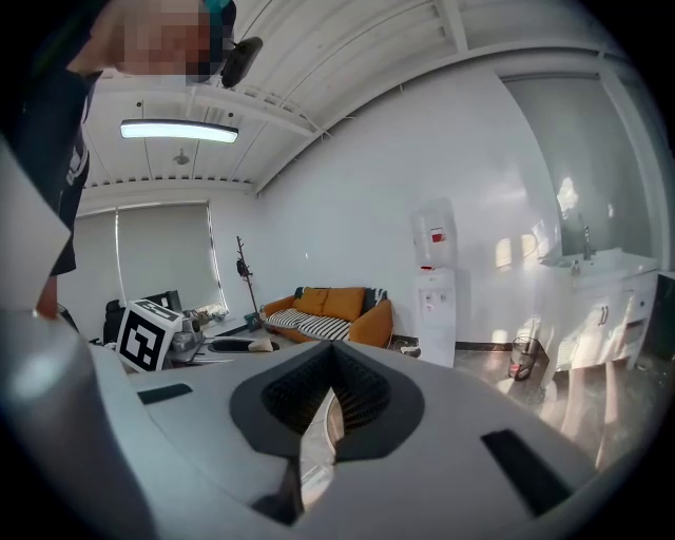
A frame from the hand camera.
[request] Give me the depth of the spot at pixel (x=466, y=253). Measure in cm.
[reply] The camera is 110.8 centimeters from the spot at pixel (x=466, y=253).
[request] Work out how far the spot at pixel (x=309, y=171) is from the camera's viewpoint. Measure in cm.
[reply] 213.3 centimeters, roughly.
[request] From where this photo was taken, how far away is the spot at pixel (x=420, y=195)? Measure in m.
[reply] About 1.287 meters.
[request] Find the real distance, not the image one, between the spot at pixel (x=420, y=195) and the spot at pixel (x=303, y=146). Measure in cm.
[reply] ~172.1 centimeters
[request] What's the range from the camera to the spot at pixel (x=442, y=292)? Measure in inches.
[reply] About 40.6 inches from the camera.
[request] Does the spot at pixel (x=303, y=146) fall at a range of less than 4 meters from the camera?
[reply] Yes
